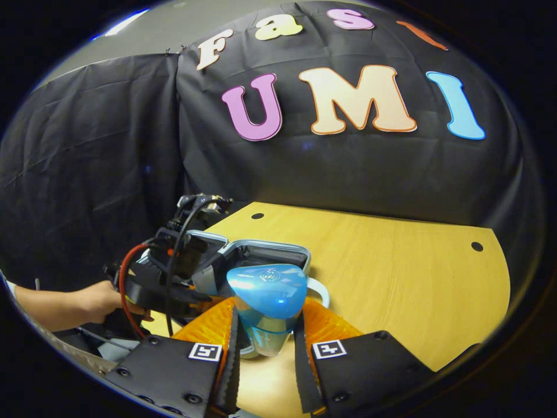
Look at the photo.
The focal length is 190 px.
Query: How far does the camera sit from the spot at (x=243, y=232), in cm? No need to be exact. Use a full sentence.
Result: In this image, the depth of the spot at (x=243, y=232) is roughly 69 cm.
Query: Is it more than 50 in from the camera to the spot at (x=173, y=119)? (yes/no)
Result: no
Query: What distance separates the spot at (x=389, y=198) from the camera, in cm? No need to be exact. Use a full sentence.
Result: The spot at (x=389, y=198) is at a depth of 58 cm.
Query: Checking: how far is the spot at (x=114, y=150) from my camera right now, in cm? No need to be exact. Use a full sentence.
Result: From the lens, the spot at (x=114, y=150) is about 66 cm away.
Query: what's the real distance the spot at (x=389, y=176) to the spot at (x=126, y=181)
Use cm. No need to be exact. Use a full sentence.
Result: The distance from the spot at (x=389, y=176) to the spot at (x=126, y=181) is 121 cm.
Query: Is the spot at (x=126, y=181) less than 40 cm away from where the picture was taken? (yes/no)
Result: no
